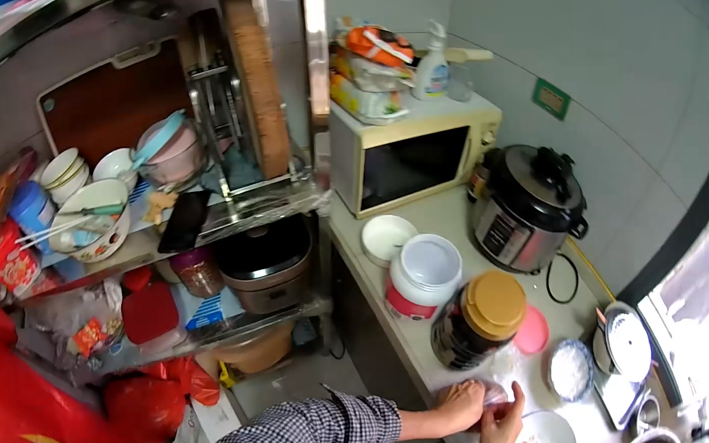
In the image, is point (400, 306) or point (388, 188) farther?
point (388, 188)

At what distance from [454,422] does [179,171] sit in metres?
0.660

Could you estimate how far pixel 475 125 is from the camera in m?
0.728

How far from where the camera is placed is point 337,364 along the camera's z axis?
1.282m

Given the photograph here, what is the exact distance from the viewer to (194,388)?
840 mm

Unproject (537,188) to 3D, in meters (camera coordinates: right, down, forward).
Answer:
(0.417, -0.075, 0.612)

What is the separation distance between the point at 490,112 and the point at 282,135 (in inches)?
22.97

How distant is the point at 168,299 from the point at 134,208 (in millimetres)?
359

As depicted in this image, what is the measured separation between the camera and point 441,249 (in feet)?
2.086

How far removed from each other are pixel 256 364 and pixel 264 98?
105.2 centimetres

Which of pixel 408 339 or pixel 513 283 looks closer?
pixel 513 283

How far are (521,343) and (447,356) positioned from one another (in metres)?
0.210

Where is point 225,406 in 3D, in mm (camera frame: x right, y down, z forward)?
(-465, 712, 957)

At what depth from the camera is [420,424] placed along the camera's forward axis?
32.7 cm

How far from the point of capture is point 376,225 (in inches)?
28.87

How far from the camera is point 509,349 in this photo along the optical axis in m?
0.557

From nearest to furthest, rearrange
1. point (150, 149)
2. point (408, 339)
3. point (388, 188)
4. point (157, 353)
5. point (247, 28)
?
point (247, 28) → point (150, 149) → point (408, 339) → point (157, 353) → point (388, 188)

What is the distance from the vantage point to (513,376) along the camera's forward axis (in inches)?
19.80

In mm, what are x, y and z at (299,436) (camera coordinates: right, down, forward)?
(-44, 208, 246)

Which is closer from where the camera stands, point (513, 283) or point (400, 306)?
point (513, 283)

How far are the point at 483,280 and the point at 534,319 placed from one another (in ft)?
0.974

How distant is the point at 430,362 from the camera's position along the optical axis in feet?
1.880

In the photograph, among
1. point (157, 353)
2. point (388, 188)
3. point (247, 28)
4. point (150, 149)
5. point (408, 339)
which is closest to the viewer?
point (247, 28)
